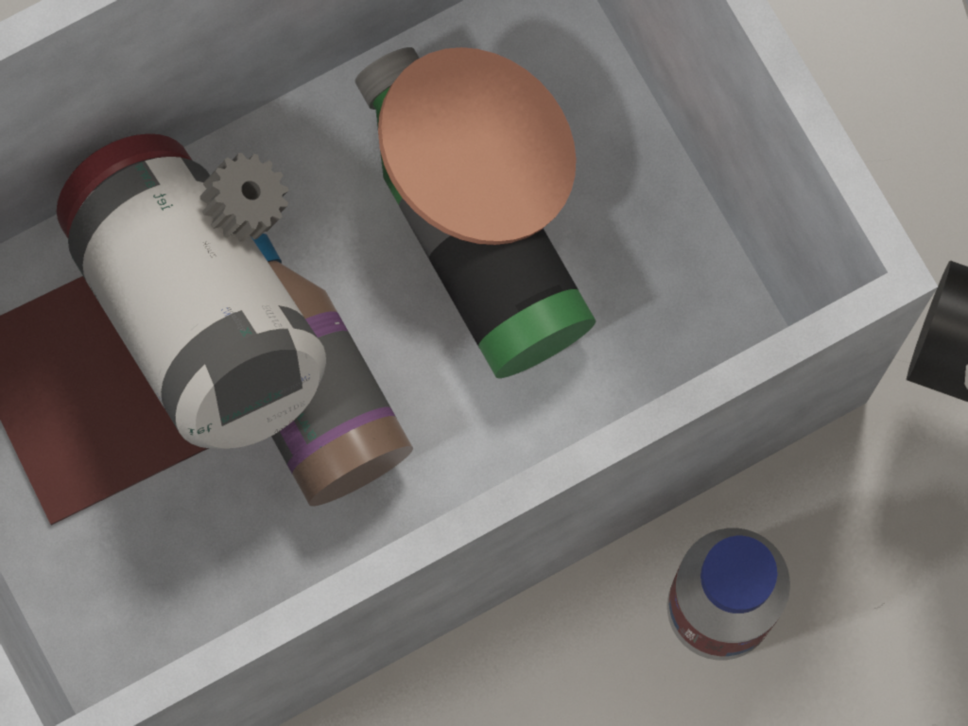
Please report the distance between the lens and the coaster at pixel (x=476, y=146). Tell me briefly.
1.39 metres, roughly.
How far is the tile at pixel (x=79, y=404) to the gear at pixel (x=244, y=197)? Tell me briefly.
roughly 0.15 metres
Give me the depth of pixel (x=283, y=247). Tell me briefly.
Around 1.43 metres.
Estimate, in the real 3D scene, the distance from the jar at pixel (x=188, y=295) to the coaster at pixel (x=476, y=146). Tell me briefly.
Close to 0.16 metres.
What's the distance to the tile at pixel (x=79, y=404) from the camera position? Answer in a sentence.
It's 1.41 metres away.
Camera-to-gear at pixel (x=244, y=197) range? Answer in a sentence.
It's 1.32 metres away.
